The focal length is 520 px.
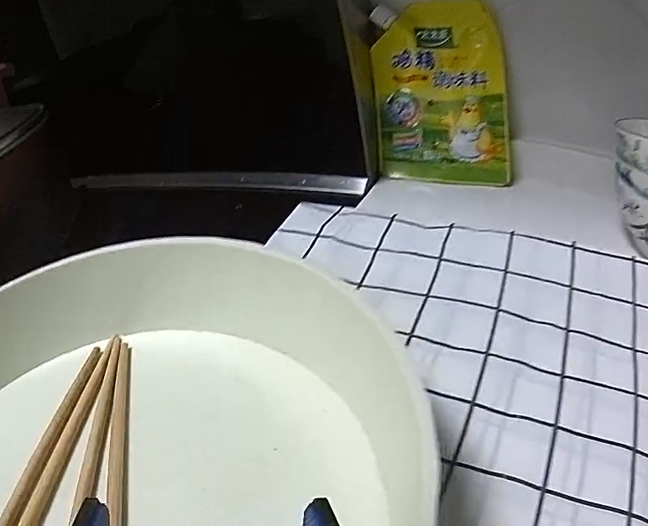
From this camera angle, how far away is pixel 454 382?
26.7 cm

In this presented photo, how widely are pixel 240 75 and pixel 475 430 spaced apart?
0.38 metres

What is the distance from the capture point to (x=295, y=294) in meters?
0.24

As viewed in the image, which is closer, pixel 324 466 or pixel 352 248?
pixel 324 466

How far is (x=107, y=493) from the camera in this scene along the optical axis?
0.19 metres

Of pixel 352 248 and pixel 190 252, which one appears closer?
pixel 190 252

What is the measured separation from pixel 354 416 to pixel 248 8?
368 mm

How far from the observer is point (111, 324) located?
284 millimetres

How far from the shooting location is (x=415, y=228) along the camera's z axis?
386 mm

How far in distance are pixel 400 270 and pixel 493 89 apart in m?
0.21

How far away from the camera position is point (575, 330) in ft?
0.95

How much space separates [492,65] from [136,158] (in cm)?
40.2

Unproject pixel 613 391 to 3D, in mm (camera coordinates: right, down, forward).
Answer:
(165, 58, 251)

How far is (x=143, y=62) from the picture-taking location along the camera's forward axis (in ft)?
1.63

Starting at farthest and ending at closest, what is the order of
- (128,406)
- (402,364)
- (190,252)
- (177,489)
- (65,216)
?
(65,216) → (190,252) → (128,406) → (177,489) → (402,364)

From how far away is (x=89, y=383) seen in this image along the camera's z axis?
0.25 m

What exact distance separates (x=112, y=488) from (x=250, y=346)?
0.344ft

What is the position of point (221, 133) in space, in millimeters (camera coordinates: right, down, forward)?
(-99, -136, 515)

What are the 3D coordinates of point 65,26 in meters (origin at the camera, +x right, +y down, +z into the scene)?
(-0.266, -0.290, 0.496)

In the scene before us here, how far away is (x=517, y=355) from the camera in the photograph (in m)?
0.28

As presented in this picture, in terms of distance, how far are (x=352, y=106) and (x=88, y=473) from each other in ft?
1.19

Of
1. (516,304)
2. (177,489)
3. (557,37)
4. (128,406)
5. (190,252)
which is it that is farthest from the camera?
(557,37)
